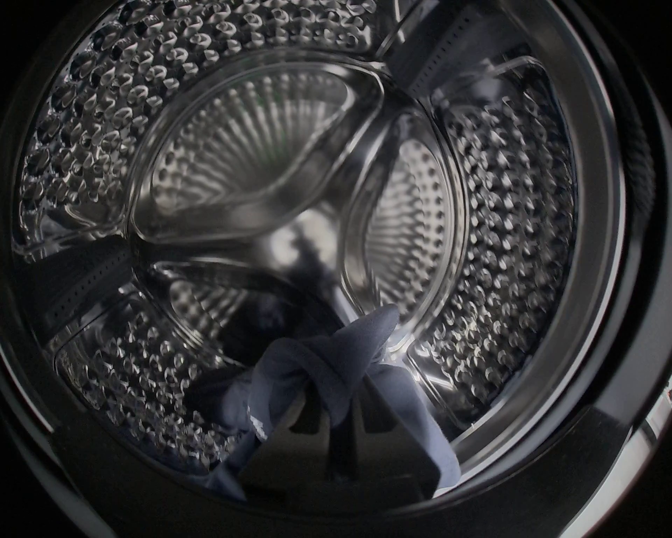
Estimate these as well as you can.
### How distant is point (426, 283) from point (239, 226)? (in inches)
roughly 11.0 inches

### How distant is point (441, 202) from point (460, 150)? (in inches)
roughly 3.3 inches

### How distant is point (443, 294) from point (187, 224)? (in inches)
roughly 14.5 inches

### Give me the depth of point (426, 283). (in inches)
Estimated at 10.8 inches.

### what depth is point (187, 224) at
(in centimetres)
About 17.5 centimetres from the camera.

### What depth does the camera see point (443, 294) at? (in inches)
I'd say 10.2 inches.

